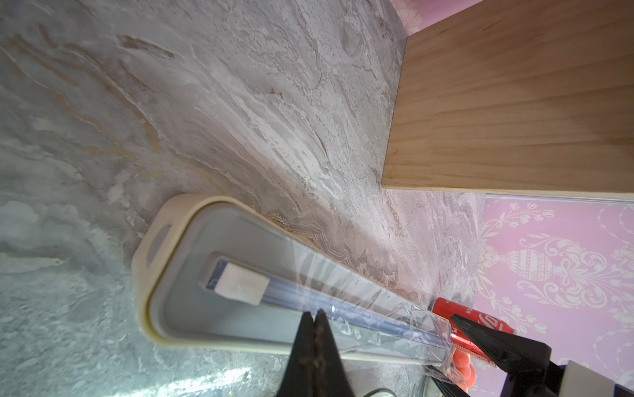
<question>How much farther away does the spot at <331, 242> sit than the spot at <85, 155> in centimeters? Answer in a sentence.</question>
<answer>It's 11.7 cm deeper.</answer>
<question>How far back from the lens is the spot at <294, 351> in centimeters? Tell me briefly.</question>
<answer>Looks like 7.2 cm.</answer>
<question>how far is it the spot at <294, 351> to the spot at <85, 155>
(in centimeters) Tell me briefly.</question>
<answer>Approximately 12.2 cm.</answer>
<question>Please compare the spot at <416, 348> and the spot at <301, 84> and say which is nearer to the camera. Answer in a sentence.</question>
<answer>It's the spot at <301, 84>.</answer>
